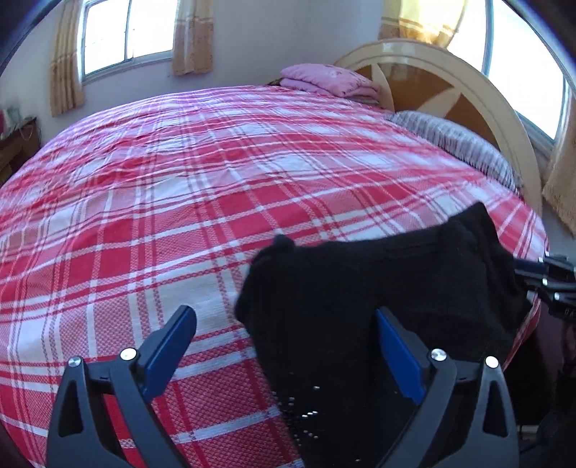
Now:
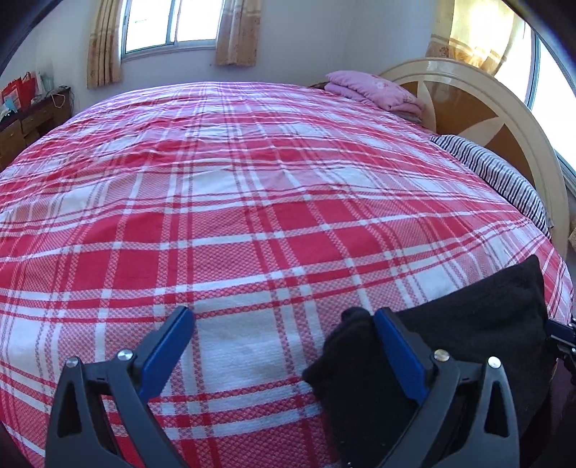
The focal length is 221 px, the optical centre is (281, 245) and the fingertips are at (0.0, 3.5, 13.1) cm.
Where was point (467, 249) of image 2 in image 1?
[408, 209]
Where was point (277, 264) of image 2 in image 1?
[218, 241]
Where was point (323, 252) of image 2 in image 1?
[256, 227]
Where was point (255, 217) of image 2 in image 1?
[203, 210]
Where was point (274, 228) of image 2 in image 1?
[217, 216]
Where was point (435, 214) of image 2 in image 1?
[374, 183]
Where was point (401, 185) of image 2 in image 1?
[341, 164]
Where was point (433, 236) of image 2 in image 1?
[369, 202]
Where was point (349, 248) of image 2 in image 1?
[279, 221]
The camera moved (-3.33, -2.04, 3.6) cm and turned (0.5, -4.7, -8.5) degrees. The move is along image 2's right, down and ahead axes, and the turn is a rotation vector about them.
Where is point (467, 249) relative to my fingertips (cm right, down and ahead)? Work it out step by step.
In image 1: (408, 209)
Lens distortion: too large to triangulate
Estimated depth ≈ 18.2 cm
Right of the camera ≈ 21.0 cm
Down from the camera ≈ 0.4 cm
From the fingertips = (right, down, depth) − fingertips = (21.0, 0.4, 18.2) − (0.0, 3.5, 13.1) = (21.0, -3.1, 5.1) cm
Between the fingers? no
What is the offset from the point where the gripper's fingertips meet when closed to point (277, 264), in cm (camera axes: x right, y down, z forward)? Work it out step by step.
In image 1: (218, 241)
Lens distortion: small
Corrected for the turn = (218, 241) rotated by (-0.5, 4.7, 8.5) degrees = (238, 235)
Shift in x = 238 − 277 = -39 px
Pixels from centre = 238 − 281 = -43 px
Depth = (focal length × move right − pixels from centre × move ahead) / shift = (221 × (-3.33) − (-43) × 3.6) / (-39) = (-735.93 − (-154.8)) / (-39) = -581.13 / (-39) = 14.9 cm
Right of the camera = (x − centre x) × depth / focal length = (277 − 281) × 14.9 / 221 = -0.3 cm
Down from the camera = (y − centre y) × depth / focal length = (264 − 245) × 14.9 / 221 = 1.3 cm
From the fingertips = (right, down, depth) − fingertips = (-0.3, 1.3, 14.9) − (0.0, 3.5, 13.1) = (-0.3, -2.2, 1.8) cm
Between the fingers? no
